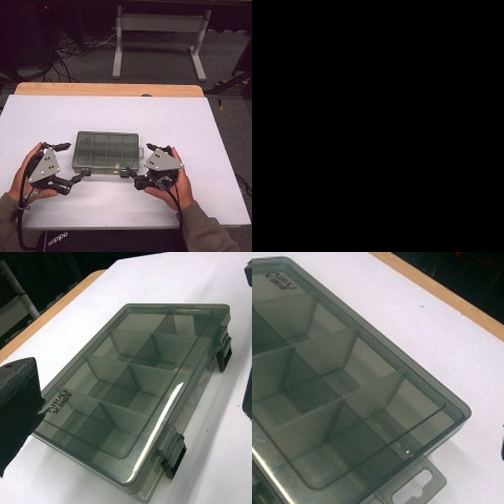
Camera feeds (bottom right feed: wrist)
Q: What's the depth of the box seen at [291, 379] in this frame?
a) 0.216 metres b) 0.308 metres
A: a
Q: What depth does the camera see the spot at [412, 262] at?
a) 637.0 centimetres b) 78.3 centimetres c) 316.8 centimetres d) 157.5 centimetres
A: d
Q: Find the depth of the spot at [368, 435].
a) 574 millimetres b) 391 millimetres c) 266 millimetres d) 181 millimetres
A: d
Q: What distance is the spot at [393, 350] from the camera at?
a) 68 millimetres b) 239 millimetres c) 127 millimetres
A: b
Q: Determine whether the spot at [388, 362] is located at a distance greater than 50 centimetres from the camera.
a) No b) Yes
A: a
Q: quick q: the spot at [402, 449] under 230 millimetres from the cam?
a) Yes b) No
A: a
